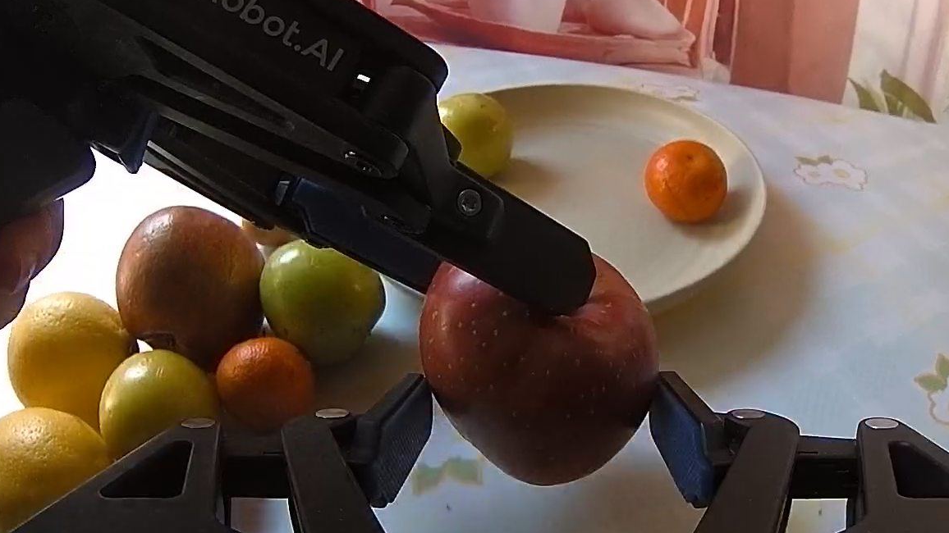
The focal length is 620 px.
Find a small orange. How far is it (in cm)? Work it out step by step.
Position in the image: (686, 181)
Endpoints: (685, 139), (685, 225)
Size in the image = 225 - 139 = 86 px
Physical size: about 3.9 cm
Depth = focal length * physical size / size in the image = 620 * 3.9 / 86 = 28.1 cm
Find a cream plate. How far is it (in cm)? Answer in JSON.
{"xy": [734, 210], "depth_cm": 27.1}
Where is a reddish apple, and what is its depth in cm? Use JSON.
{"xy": [188, 284], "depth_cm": 19.4}
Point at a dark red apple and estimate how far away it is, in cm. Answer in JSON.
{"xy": [541, 382], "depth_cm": 11.7}
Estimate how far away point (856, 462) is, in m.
0.080
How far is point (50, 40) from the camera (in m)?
0.079
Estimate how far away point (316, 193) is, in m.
0.162
